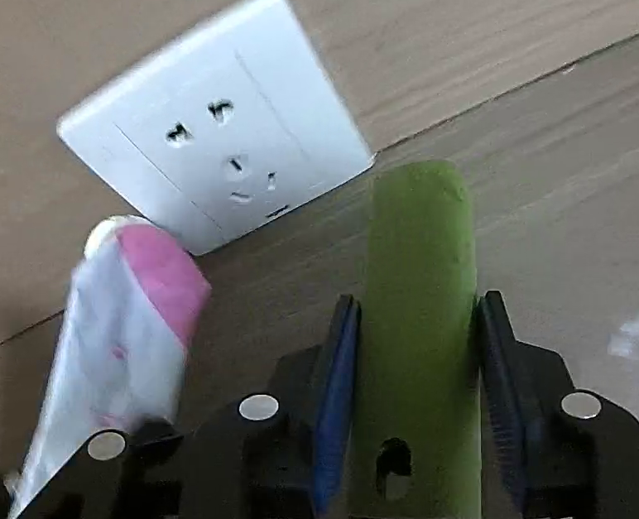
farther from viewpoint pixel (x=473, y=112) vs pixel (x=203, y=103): pixel (x=473, y=112)
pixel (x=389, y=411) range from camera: 0.103 m
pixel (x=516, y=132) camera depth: 0.179 m
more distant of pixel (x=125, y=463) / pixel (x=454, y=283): pixel (x=454, y=283)
